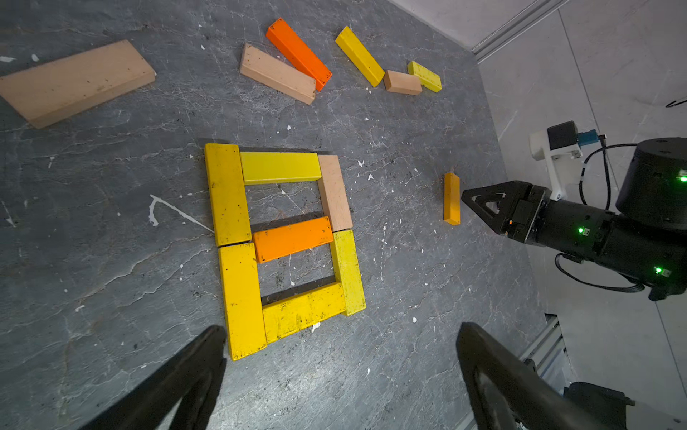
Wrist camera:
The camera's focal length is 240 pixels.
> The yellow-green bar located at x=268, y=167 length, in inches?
I'd put the yellow-green bar located at x=268, y=167 at 3.4 inches.
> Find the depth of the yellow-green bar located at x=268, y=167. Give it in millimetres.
251 millimetres from the camera.
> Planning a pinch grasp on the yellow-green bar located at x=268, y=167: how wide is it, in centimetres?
I'd put it at 3.1 centimetres.
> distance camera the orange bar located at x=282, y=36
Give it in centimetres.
29.7 centimetres, roughly.
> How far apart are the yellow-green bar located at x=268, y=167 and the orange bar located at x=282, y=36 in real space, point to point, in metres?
Estimated: 0.165 metres.
